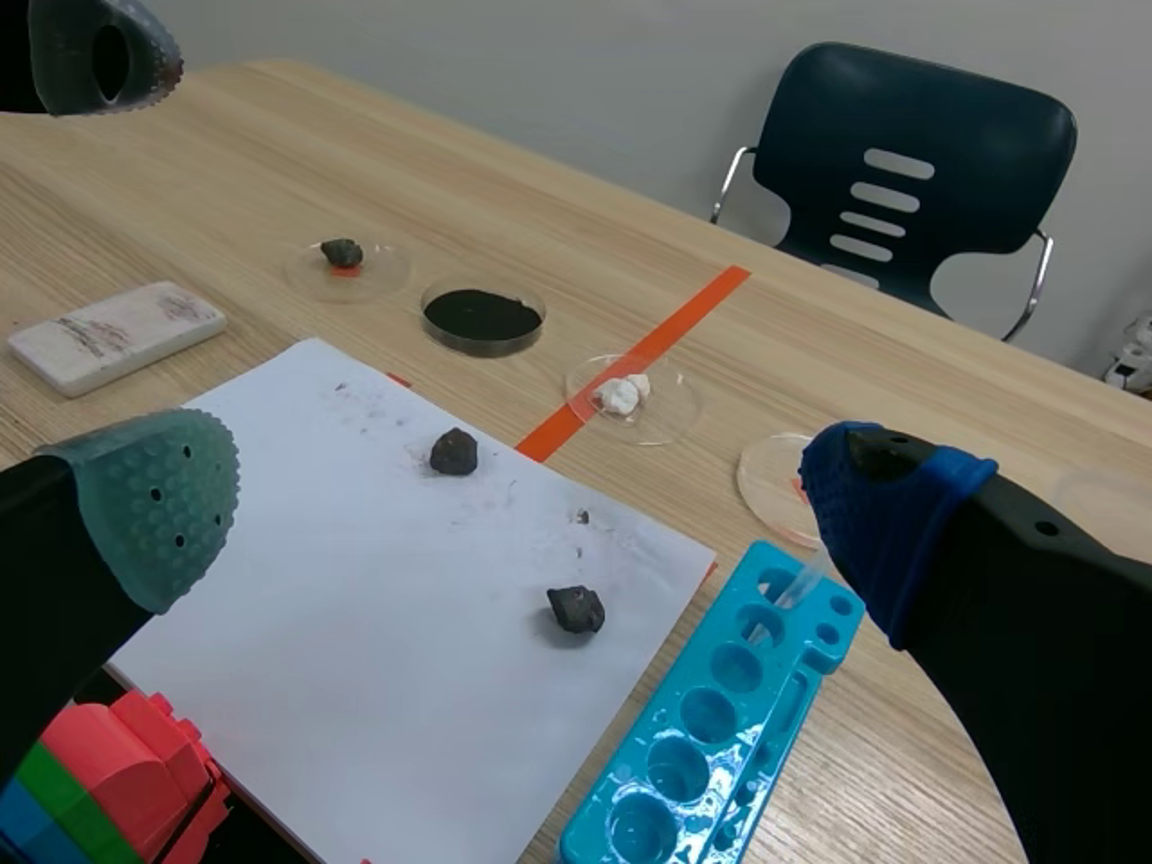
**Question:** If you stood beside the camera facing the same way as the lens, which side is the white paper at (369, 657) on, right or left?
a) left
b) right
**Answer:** a)

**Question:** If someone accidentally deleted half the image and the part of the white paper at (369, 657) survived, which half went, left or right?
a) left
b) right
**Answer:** b)

